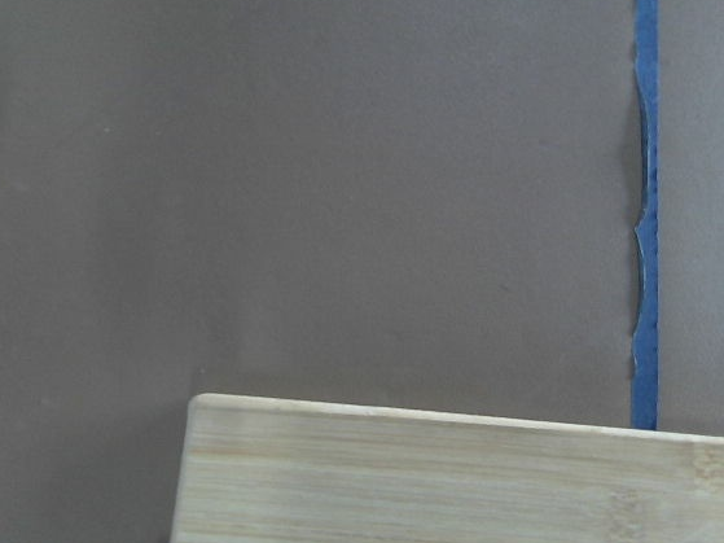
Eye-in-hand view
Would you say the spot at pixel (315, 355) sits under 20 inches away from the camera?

Yes

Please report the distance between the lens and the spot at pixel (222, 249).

9.4 inches

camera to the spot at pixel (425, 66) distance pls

9.8 inches

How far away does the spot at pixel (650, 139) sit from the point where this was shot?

9.6 inches

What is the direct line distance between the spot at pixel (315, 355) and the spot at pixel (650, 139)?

6.4 inches

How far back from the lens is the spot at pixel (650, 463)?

8.2 inches

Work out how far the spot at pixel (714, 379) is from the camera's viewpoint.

9.1 inches

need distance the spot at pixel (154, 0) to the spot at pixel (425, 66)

4.6 inches

